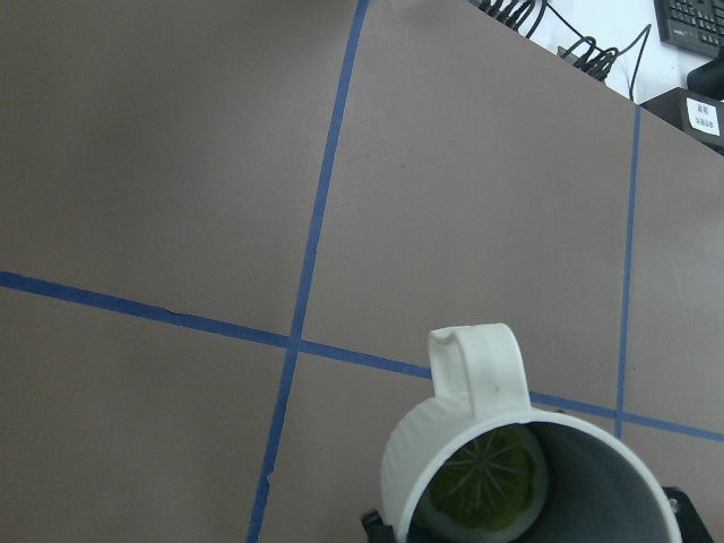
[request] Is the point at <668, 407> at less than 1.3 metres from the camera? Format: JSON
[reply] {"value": true}
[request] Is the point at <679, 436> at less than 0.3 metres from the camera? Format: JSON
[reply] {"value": false}
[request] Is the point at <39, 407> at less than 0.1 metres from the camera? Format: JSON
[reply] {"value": false}
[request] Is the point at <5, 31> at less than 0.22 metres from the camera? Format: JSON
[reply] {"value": false}
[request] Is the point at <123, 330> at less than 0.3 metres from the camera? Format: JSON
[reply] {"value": false}
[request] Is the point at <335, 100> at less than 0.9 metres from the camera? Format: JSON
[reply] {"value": true}
